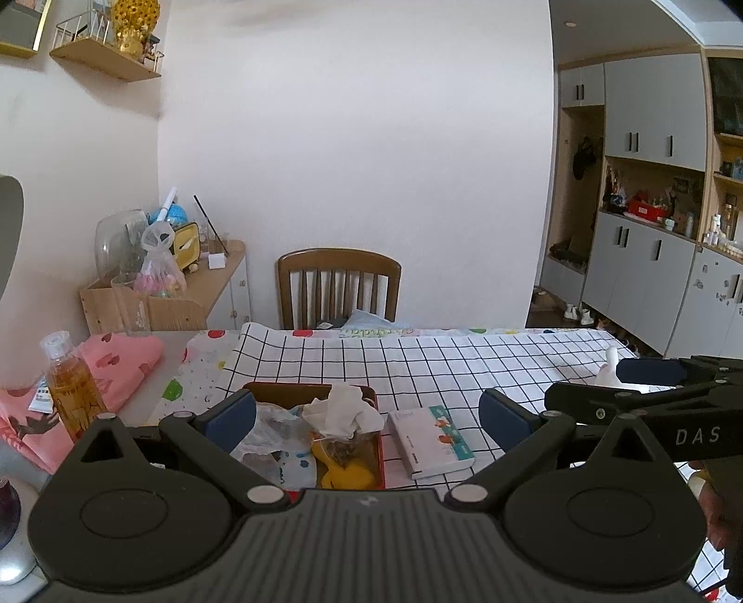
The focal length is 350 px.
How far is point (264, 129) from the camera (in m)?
1.111
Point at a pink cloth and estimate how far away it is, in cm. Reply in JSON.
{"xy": [120, 361], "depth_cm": 53.2}
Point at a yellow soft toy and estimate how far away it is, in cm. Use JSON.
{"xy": [354, 476], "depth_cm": 34.3}
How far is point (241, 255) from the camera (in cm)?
118.7
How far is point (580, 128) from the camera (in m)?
2.527
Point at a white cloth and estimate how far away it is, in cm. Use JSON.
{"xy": [344, 415], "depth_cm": 36.2}
